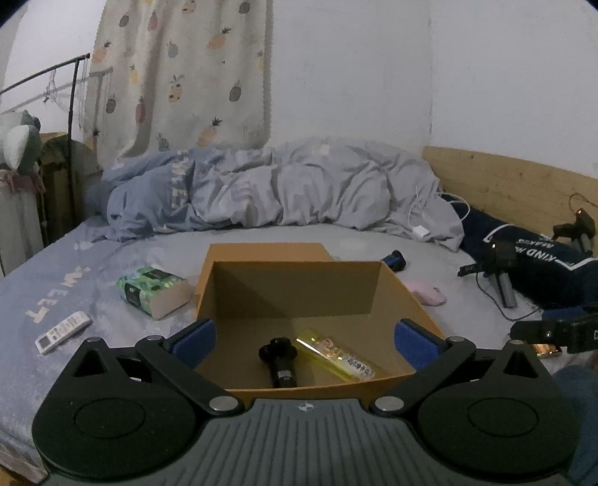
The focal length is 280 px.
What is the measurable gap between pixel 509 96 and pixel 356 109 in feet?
2.417

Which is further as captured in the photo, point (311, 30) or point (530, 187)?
point (311, 30)

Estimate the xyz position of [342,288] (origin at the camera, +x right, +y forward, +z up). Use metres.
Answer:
(0.051, 0.417, -0.048)

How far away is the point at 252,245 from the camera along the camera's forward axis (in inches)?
23.93

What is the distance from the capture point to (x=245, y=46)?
105.5 centimetres

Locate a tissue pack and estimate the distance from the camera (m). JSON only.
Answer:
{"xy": [154, 289], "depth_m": 0.418}

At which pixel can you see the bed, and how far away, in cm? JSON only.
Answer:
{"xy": [261, 236], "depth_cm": 85.8}

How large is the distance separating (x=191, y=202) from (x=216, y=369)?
0.720 m

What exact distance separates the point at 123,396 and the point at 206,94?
1.401 meters

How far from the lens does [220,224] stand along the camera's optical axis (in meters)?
0.855

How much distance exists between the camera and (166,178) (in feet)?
2.774

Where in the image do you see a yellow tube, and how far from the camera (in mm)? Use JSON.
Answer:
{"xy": [336, 359], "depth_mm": 315}

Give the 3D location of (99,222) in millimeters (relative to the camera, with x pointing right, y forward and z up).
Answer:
(-833, 884, 136)

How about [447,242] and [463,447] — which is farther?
[447,242]

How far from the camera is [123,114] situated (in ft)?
3.410

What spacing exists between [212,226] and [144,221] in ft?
0.745

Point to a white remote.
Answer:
(62, 331)

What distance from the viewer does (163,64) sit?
1.003 metres

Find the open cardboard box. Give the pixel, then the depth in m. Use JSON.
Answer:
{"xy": [295, 287], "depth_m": 0.406}

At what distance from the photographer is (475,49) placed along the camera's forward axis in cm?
80.7

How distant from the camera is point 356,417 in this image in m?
0.055

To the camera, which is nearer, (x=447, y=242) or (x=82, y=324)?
(x=82, y=324)
